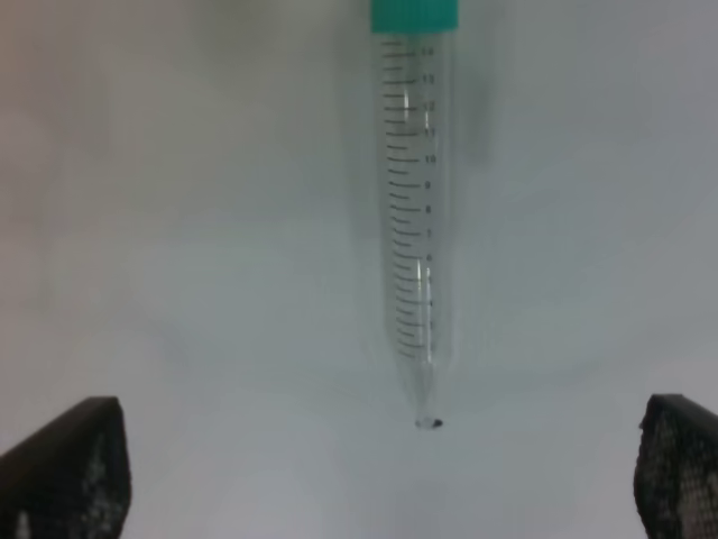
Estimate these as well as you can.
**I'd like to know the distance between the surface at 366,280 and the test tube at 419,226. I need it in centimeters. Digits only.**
2.2

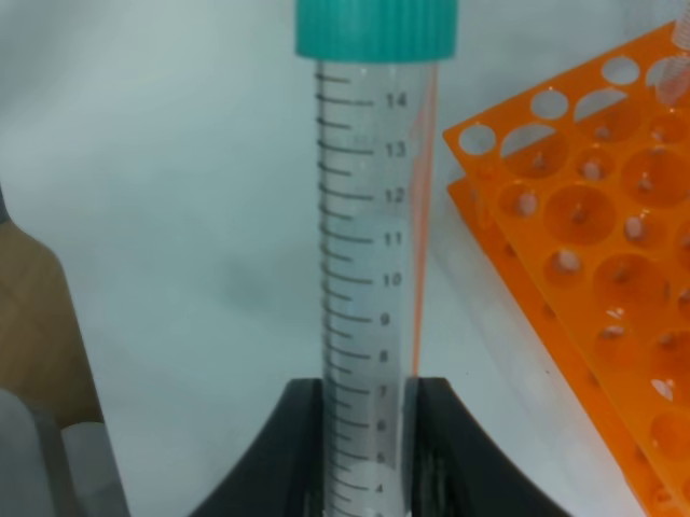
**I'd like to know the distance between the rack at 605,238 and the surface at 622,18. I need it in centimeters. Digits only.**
14.5

